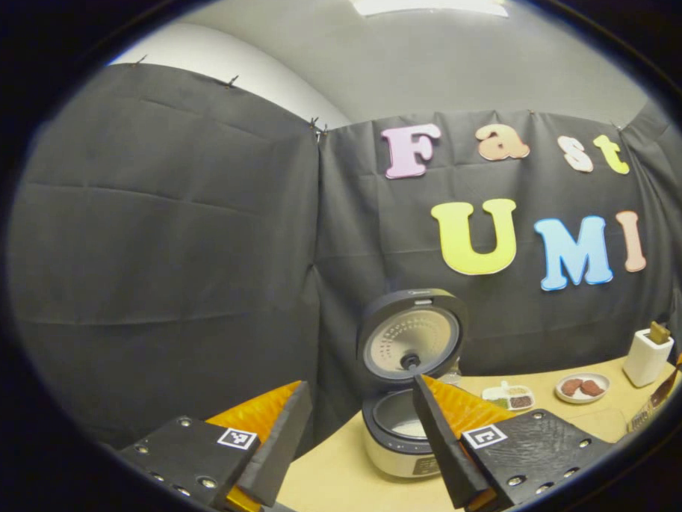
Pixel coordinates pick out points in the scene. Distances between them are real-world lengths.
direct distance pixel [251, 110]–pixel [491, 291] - 1418 millimeters
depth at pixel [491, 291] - 775 millimeters
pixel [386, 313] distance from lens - 414 millimeters
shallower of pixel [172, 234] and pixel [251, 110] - pixel [172, 234]
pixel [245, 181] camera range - 869 millimeters
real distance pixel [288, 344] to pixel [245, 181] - 769 millimeters
